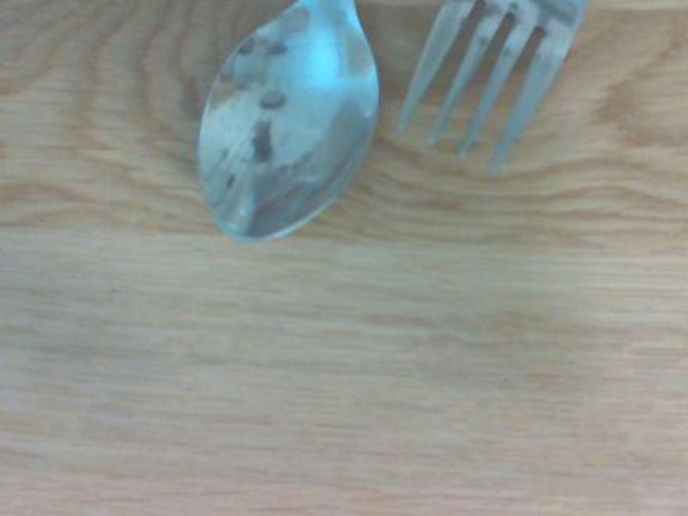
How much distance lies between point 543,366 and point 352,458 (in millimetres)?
48

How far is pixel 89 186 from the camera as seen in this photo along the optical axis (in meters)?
0.22

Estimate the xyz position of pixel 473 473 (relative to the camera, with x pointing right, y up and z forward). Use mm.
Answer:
(29, -48, 215)

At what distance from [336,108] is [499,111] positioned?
3.9 centimetres

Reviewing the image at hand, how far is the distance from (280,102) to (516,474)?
0.320 ft

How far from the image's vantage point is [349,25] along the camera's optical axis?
8.18 inches

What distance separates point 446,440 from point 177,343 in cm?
6.5

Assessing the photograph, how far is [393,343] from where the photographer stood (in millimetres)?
215

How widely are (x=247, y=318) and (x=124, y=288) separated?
2.9 cm

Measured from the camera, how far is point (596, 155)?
0.21 m

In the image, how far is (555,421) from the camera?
0.21 metres

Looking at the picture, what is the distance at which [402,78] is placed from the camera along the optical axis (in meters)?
0.21

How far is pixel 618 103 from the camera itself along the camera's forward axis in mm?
213

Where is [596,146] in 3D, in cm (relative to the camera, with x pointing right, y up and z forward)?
(5.7, 2.5, 21.3)

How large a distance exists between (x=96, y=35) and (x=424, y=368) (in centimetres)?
10.7

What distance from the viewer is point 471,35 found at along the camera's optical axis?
0.704 feet

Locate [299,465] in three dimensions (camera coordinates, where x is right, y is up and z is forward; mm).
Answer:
(-10, -47, 216)

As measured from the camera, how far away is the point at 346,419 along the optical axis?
21.6 centimetres
